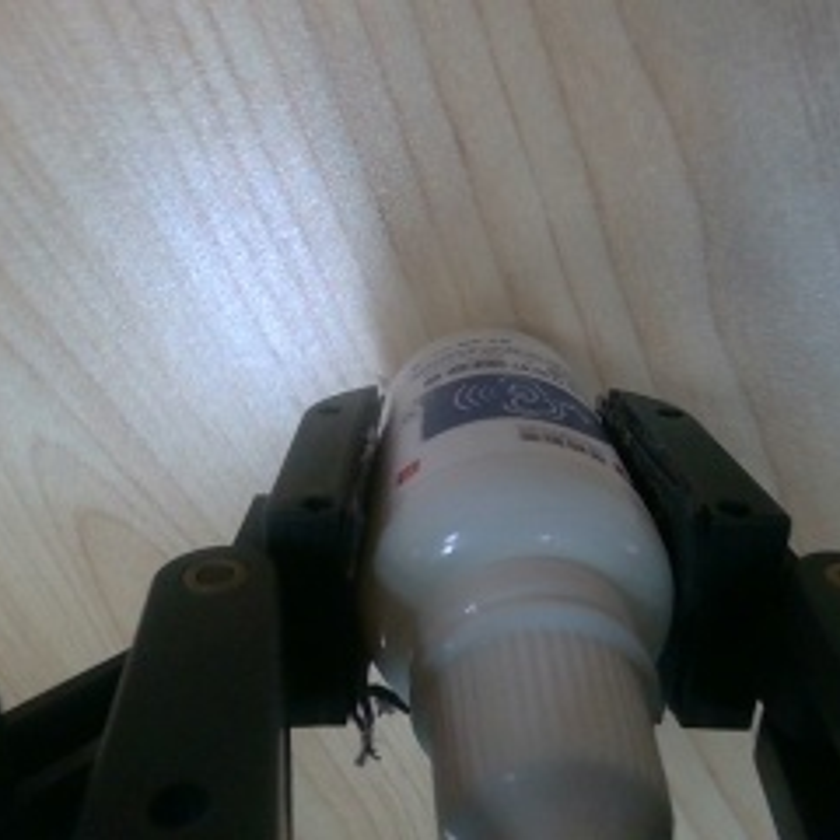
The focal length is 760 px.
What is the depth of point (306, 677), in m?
0.080
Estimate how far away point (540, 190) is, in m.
0.110
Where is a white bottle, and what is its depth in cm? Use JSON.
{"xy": [516, 589], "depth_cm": 6.8}
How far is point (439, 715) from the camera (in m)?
0.064
